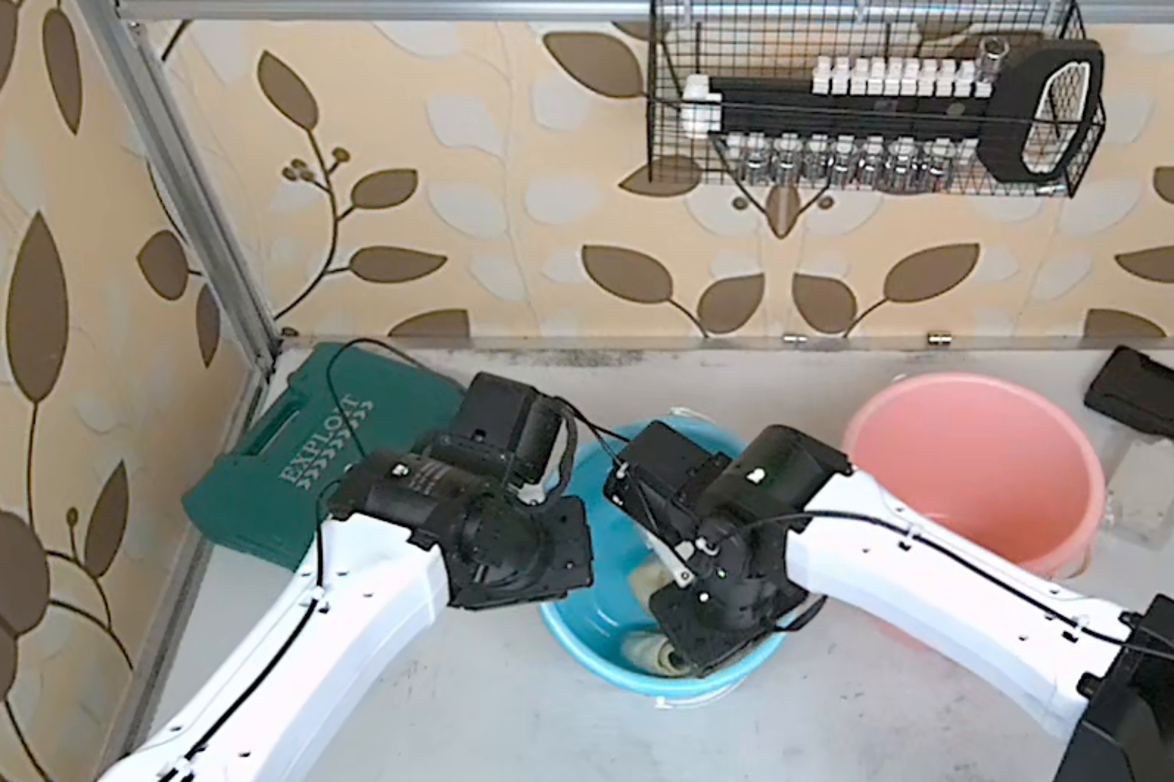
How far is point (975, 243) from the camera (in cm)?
116.3
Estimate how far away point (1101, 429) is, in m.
1.144
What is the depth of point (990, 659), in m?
0.556
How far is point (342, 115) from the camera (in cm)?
104.7
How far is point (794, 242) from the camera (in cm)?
115.9
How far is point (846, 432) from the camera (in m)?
0.919
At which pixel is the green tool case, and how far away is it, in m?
(341, 407), 1.099 m
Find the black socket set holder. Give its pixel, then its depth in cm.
(1028, 106), 84.6 cm
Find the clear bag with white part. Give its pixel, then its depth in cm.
(1145, 499), 105.1 cm
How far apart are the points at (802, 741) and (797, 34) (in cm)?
61.1
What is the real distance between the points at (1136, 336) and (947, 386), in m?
0.425
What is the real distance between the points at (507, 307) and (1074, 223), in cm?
62.5
